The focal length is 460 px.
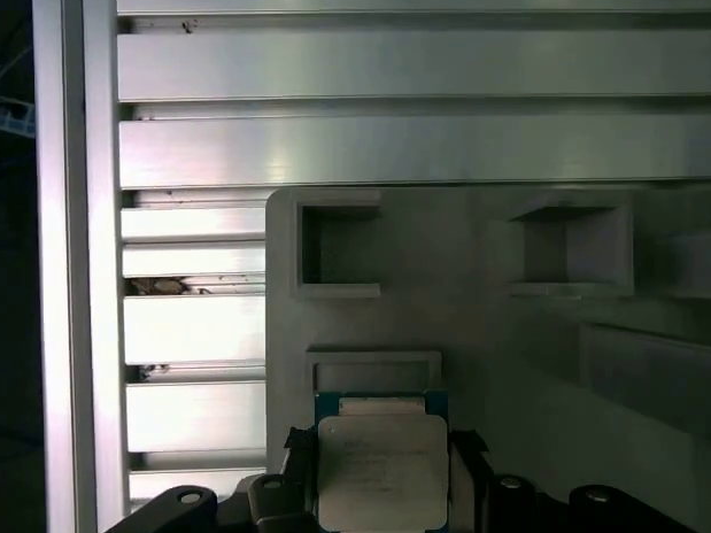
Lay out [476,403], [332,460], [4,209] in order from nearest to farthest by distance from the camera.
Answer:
[332,460], [476,403], [4,209]

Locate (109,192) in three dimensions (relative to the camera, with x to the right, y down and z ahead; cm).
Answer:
(-11.1, -3.4, 20.5)

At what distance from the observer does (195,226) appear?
0.206 m

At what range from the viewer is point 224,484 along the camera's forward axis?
204 mm

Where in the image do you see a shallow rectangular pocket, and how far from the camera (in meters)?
[375, 371], 0.189 meters

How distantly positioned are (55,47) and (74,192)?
66mm

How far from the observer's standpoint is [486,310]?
203 mm

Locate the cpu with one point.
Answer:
(381, 473)

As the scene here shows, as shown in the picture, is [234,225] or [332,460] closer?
[332,460]

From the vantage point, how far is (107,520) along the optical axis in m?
0.203

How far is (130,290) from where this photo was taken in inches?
8.24

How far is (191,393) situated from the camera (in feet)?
0.671

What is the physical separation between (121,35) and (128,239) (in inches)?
3.66

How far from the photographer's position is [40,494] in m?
0.997

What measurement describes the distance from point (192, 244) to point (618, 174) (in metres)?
0.200

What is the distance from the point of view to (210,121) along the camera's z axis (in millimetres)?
206

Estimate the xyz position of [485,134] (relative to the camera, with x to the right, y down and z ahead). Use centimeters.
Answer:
(6.0, -6.1, 20.9)

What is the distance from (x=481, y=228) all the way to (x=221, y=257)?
118 millimetres

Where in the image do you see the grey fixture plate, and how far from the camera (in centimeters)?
(540, 360), 20.3 centimeters

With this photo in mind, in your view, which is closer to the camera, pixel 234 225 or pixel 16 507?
pixel 234 225
